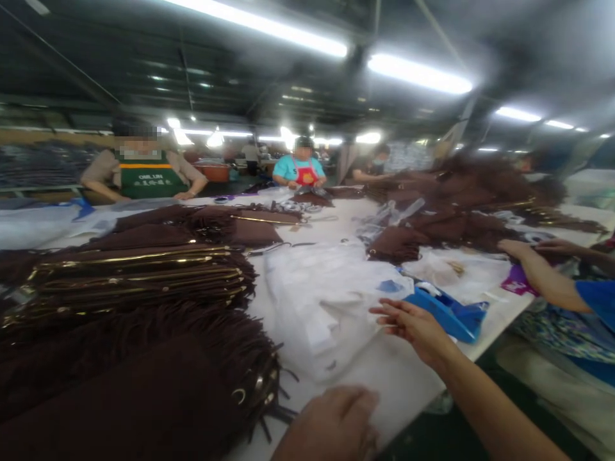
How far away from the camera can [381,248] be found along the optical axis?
0.68 m

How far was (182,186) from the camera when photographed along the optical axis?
169.9 centimetres

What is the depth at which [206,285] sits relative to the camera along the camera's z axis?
47.0 centimetres

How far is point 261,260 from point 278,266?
12.5 cm

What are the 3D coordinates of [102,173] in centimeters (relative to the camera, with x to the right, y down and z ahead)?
(-132.1, -49.3, 143.1)

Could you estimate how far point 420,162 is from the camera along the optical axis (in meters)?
4.26

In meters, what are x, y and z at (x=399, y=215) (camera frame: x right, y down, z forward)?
(0.446, -0.096, 0.932)

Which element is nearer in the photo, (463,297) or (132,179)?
(463,297)

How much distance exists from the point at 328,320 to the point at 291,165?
1.92 m

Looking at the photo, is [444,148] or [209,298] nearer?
[209,298]

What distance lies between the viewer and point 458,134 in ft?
5.97

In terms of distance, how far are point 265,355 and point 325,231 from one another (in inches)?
26.54

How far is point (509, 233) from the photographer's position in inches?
30.95

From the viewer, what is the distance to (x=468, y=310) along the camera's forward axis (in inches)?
14.59

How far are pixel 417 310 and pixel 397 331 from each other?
6.5cm

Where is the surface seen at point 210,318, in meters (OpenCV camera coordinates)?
(-0.173, 0.211, 0.376)

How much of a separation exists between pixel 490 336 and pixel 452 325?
0.429 ft

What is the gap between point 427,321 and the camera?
0.957 ft

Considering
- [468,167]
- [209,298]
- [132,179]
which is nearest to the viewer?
[209,298]

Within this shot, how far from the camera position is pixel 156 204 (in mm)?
1328

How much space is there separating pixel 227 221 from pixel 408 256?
2.465 feet

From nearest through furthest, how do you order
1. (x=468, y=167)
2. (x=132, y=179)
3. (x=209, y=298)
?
(x=209, y=298)
(x=132, y=179)
(x=468, y=167)
